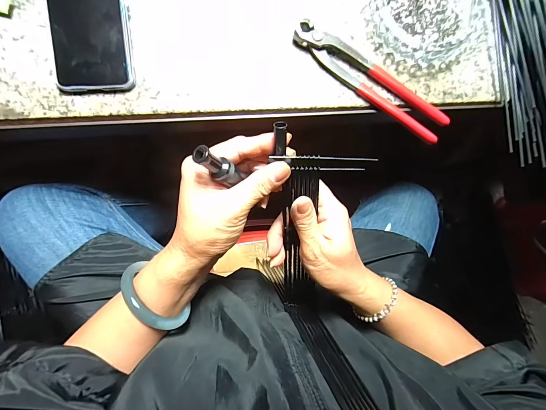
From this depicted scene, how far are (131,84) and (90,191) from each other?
0.229m

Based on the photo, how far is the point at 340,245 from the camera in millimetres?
252

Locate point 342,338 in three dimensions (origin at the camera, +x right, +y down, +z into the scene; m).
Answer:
(0.071, 0.136, 0.292)

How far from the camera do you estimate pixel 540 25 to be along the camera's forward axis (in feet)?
1.081

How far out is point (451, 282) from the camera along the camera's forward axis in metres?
1.087

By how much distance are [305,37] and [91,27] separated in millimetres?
221

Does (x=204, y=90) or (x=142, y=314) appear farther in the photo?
(x=204, y=90)

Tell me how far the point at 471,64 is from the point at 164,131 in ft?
2.102

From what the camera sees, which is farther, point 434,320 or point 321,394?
point 434,320

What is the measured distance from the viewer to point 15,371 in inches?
8.09

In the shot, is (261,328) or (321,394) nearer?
(321,394)

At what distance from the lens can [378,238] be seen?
0.501 m

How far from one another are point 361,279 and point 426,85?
0.243 meters

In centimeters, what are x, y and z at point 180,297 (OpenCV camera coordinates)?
(-8.1, 8.1, 25.0)

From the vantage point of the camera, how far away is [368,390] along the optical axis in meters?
0.225

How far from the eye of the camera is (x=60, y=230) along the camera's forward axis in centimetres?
37.6

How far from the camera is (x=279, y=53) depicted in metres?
0.332

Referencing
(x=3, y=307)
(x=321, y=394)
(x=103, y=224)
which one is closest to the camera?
(x=321, y=394)

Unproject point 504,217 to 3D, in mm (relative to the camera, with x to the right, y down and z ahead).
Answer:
(985, 52, 1216)

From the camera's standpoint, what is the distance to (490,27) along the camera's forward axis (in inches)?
13.80

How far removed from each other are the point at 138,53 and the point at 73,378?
0.314 m

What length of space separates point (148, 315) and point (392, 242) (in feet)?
1.335

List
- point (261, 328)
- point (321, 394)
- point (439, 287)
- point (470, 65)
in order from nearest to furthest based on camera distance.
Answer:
point (321, 394) → point (261, 328) → point (470, 65) → point (439, 287)
